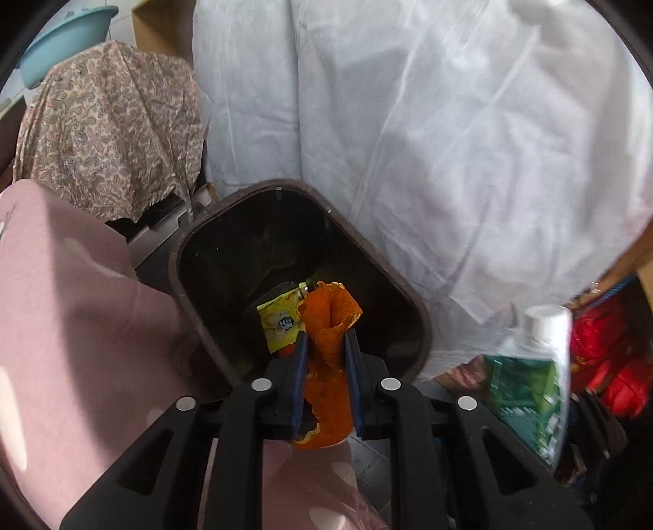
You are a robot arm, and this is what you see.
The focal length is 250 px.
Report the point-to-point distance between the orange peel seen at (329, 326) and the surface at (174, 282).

8.2 inches

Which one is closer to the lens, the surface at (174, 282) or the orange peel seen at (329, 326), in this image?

the orange peel seen at (329, 326)

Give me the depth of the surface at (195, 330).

8.8 inches

